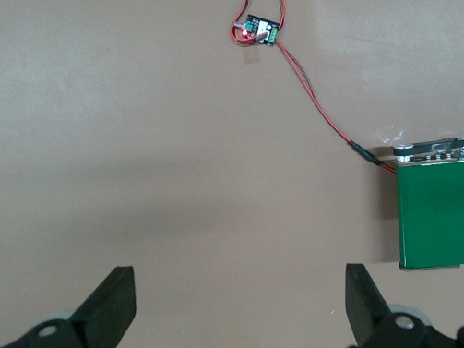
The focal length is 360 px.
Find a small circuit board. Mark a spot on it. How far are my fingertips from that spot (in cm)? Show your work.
Where the fingertips would meet: at (242, 273), depth ≈ 16.4 cm
Small circuit board: at (255, 27), depth ≈ 52.5 cm
Forward = object depth − fingertip depth = 52.5 − 16.4 = 36.1 cm
Right of the fingertips ≈ -0.4 cm
Down from the fingertips ≈ -22.5 cm
Total distance = √(forward² + right² + down²) = √(36.1² + (-0.4)² + (-22.5)²) = 42.5 cm
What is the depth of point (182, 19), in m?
0.535
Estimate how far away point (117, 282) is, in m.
0.134
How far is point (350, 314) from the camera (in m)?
0.142
